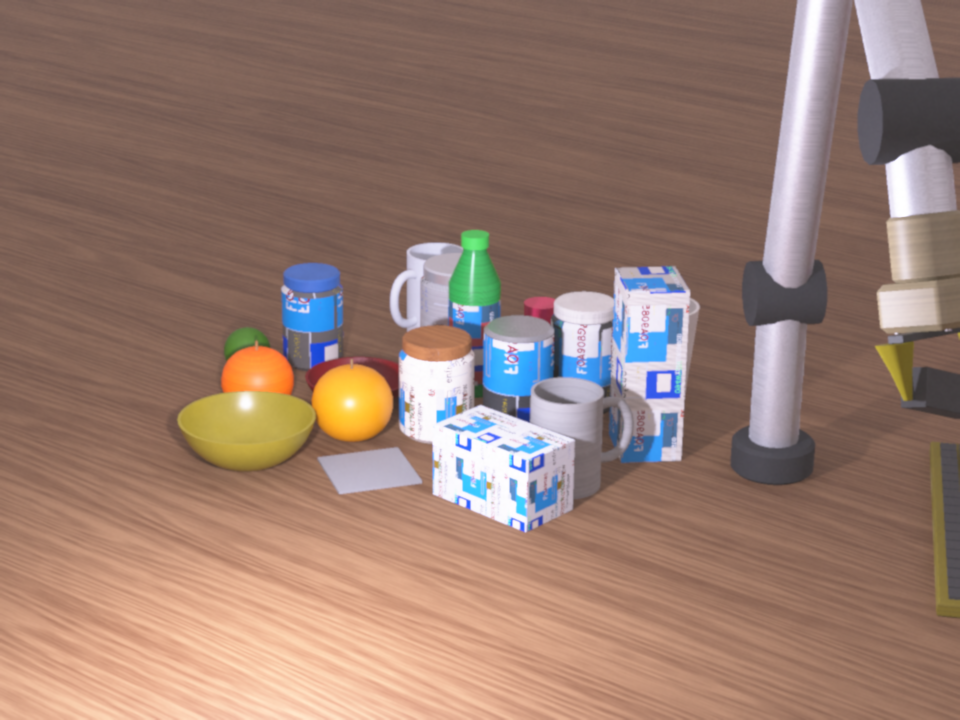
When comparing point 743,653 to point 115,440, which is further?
point 115,440

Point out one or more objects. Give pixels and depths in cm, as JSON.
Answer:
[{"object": "mug", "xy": [580, 424], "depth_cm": 196.6}, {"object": "tile", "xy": [369, 470], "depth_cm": 204.5}]

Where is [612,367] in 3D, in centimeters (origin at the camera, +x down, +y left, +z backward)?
(0.8, -13.8, -210.7)

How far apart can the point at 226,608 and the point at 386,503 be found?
25.2cm

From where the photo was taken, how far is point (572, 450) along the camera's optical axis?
6.382 feet

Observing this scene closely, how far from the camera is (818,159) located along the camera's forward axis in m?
1.886

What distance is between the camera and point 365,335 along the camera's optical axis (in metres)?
2.405

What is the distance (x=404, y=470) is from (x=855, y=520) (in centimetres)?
45.0

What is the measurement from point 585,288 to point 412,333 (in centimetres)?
50.2

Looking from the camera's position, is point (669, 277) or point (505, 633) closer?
point (505, 633)

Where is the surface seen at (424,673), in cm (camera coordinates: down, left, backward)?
(26.0, 4.6, -168.1)

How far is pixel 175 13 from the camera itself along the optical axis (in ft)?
13.333

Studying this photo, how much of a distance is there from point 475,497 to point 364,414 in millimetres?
180

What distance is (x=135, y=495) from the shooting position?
1.991 meters

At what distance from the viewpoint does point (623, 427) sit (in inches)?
81.10

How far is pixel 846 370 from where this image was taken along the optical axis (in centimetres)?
231.9

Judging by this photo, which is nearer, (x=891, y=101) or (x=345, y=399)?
(x=891, y=101)

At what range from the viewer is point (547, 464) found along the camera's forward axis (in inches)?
75.63
